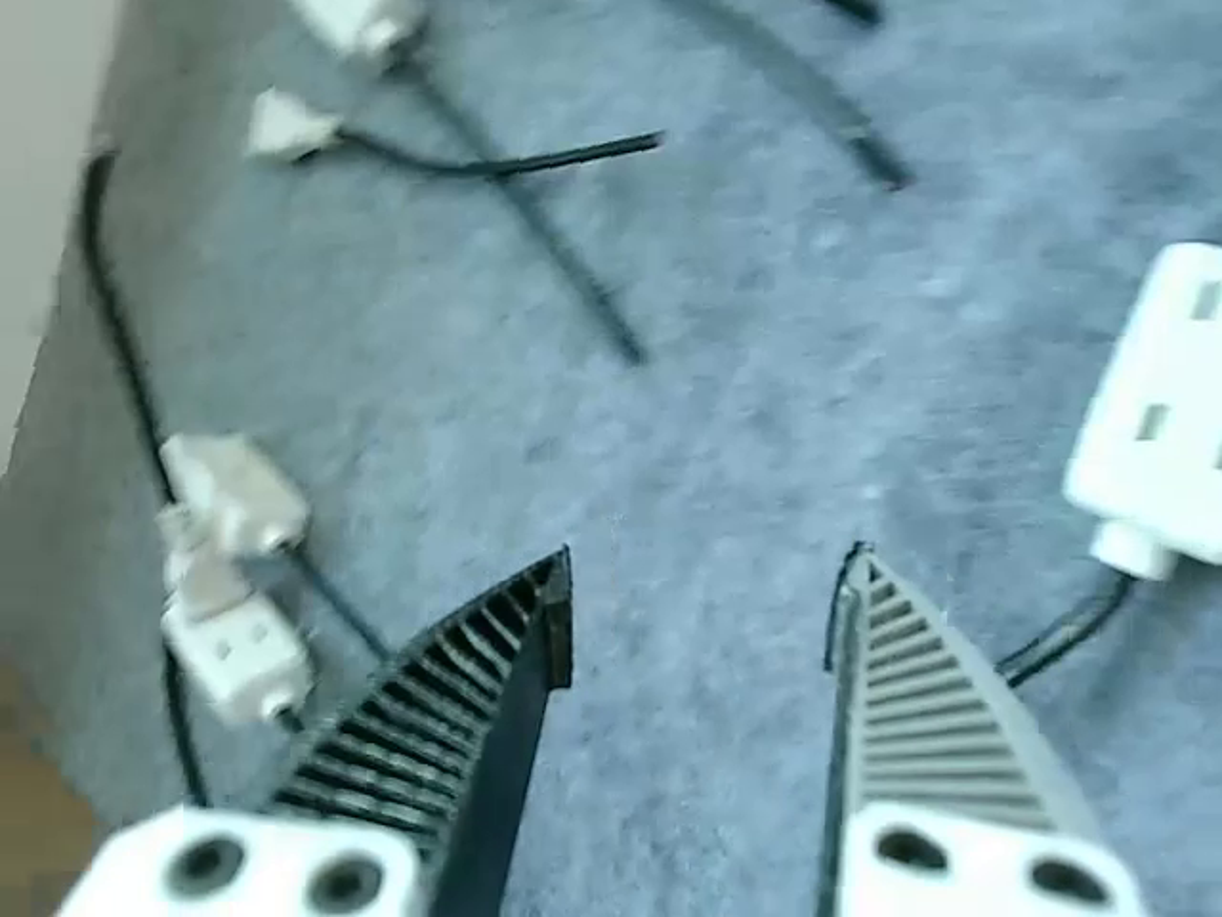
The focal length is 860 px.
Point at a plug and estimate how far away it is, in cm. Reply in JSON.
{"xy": [252, 511], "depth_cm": 27.1}
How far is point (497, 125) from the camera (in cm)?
25.5
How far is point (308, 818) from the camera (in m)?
0.082
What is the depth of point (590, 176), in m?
0.236
